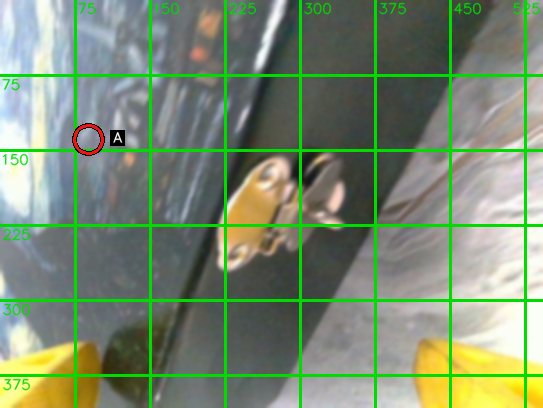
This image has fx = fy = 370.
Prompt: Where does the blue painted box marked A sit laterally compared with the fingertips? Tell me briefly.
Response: Just about 3.9 cm left.

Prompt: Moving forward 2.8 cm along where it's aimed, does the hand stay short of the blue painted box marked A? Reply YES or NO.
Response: NO.

